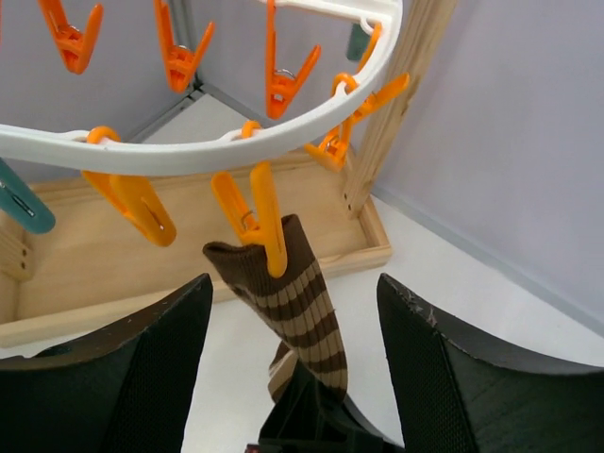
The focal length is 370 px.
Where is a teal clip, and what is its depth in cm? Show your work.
Location: (20, 202)
Edge pixels: (7, 212), (30, 190)
Size in the image = √((30 − 7)² + (212 − 190)²) = 32 px
Real size ≈ 1.5 cm
Depth = focal length × real size / size in the image = 370 × 1.5 / 32 = 17.3 cm
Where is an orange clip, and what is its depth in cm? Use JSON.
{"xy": [130, 193], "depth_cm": 16.7}
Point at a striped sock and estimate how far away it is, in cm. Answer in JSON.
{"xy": [293, 302], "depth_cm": 20.1}
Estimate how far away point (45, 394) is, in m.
0.050
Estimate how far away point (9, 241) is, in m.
0.502
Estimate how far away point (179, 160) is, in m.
0.148
